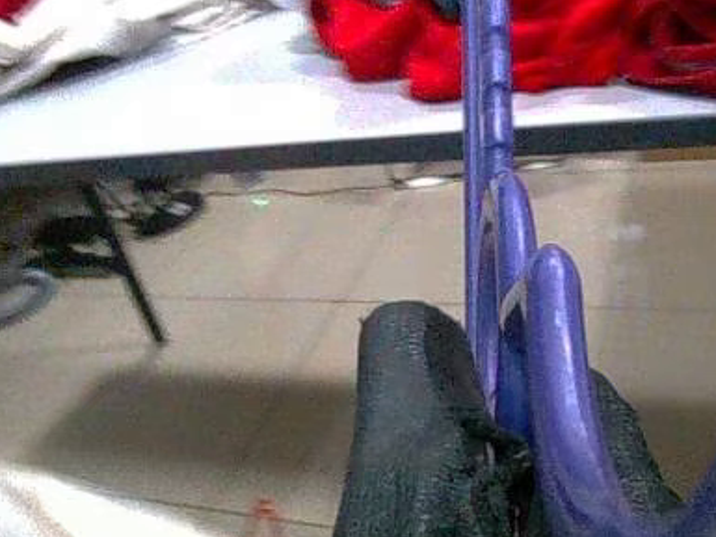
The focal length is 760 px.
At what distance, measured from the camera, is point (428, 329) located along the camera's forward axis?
0.082m

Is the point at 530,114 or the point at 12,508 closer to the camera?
the point at 12,508

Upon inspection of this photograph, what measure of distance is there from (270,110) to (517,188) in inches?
16.55

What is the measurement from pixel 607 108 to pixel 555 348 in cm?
34.0

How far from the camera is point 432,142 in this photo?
417mm

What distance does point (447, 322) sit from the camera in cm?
8.6

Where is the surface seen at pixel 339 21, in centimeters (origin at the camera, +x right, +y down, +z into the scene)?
(-1.1, -16.2, 50.9)

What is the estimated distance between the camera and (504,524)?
59mm

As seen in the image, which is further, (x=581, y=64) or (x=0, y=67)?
(x=0, y=67)

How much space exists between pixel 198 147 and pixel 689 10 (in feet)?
0.953

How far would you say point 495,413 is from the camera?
0.090 meters

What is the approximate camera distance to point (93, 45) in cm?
67.7

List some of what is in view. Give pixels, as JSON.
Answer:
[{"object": "purple hanger", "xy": [495, 136]}]

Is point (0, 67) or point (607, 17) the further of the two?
point (0, 67)

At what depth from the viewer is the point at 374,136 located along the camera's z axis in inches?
17.00

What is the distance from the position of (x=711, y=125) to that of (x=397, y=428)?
13.35 inches

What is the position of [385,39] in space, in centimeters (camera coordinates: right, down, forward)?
(1.8, -14.0, 47.1)

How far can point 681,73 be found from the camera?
0.365 meters
